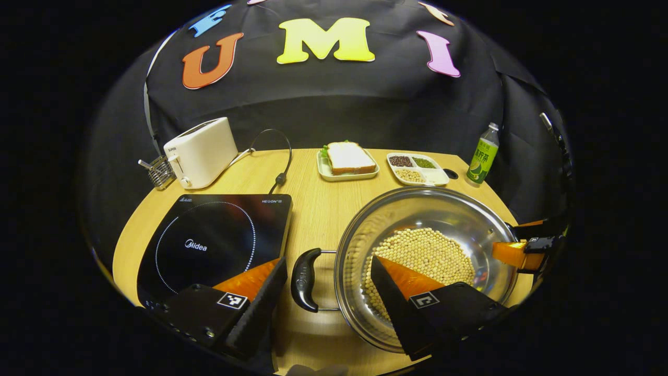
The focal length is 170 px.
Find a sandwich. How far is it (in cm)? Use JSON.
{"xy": [348, 158], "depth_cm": 38.2}
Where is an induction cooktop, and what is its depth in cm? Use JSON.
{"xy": [221, 233], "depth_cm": 19.5}
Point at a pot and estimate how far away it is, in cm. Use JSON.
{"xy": [411, 207], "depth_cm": 23.0}
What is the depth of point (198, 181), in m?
0.323
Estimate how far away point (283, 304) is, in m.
0.156
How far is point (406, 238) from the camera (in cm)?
22.0
